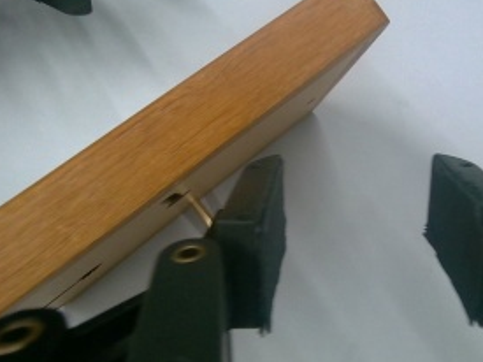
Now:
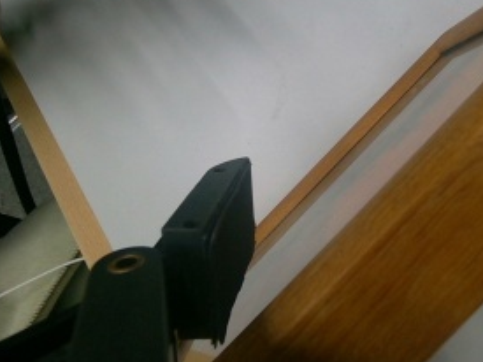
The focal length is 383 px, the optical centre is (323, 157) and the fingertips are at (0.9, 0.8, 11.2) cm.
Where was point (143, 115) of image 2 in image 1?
[39, 120]
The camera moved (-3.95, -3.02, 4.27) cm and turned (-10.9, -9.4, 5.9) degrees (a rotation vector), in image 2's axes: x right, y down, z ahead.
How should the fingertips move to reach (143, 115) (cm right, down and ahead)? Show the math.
Match in image 1: (39, 120)
Lens distortion: small
Corrected for the turn = (39, 120) rotated by (10.9, 9.4, -5.9) degrees = (115, 76)
Shift in y = 76 − 115 = -39 px
Pixels from centre = 76 − 157 = -81 px
Depth = (focal length × move down − pixels from centre × move ahead) ÷ shift = (383 × (-3.02) − (-81) × 4.27) ÷ (-39) = (-1156.66 − (-345.87)) ÷ (-39) = -810.79 ÷ (-39) = 20.8 cm
Right of the camera = (x − centre x) × depth ÷ focal length = (143 − 323) × 20.8 ÷ 383 = -9.8 cm
Down from the camera = (y − centre y) × depth ÷ focal length = (115 − 157) × 20.8 ÷ 383 = -2.3 cm
Offset = (right, down, depth) − fingertips = (-9.8, -2.3, 20.8) − (0.9, 0.8, 11.2) = (-10.7, -3.1, 9.6) cm
If I closed now, would that point be between the fingertips? no
